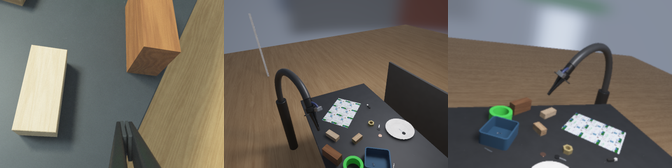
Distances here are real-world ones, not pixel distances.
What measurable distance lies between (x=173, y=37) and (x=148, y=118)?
2.359 ft

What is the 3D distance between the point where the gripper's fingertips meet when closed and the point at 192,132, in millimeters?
895

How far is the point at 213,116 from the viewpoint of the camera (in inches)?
38.44

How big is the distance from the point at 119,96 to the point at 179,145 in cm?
75.7

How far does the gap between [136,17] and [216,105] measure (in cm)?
96.1

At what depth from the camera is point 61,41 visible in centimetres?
24.2

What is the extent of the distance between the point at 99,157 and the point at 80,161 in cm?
2.1

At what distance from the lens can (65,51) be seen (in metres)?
0.20

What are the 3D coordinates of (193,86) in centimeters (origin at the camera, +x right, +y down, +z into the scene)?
(44.8, 1.3, 102.5)

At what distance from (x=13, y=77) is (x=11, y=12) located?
0.09 m

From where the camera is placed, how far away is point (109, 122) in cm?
21.4

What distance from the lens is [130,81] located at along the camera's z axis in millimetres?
242

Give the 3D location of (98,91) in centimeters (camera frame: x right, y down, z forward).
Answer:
(-1.6, 0.9, 22.7)

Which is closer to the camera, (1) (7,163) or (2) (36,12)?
(1) (7,163)

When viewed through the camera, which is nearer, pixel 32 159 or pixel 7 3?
pixel 32 159

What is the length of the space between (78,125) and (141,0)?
163 mm

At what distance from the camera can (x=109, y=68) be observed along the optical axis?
0.798ft

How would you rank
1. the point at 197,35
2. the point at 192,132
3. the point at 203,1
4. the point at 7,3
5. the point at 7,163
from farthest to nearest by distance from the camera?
the point at 203,1, the point at 197,35, the point at 192,132, the point at 7,3, the point at 7,163

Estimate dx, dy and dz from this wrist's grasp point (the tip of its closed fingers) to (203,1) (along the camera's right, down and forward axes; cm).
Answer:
(65.5, -63.0, 122.4)

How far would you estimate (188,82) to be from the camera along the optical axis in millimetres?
1028

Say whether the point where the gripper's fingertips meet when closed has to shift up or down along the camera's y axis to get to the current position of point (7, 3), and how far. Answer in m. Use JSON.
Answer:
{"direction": "up", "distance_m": 0.138}

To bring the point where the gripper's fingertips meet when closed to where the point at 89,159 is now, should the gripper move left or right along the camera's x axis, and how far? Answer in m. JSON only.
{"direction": "left", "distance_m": 0.032}

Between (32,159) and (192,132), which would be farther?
(192,132)

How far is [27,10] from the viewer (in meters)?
0.25

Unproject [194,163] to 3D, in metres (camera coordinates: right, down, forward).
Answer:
(0.376, 0.363, 0.850)

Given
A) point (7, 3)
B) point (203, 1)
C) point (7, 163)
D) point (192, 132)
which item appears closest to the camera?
point (7, 163)

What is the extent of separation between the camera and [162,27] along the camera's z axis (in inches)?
8.32
